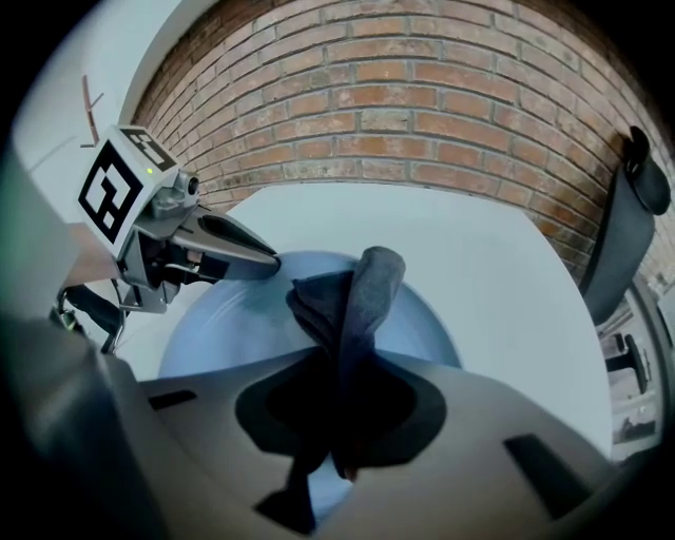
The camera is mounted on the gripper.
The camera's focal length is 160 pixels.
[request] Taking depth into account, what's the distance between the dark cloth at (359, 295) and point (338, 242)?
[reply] It's about 153 mm.
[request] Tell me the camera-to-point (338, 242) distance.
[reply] It's 237 mm away.
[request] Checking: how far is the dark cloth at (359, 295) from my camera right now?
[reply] I'd say 96 mm.
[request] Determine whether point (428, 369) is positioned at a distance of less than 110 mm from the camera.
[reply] Yes
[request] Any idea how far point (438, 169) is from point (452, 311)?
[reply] I get 355 mm.
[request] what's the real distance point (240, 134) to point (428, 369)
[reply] About 674 mm apart.
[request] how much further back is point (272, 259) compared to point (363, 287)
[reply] Point (272, 259) is farther by 53 mm.
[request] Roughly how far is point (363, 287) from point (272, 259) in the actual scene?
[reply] It comes to 101 mm.
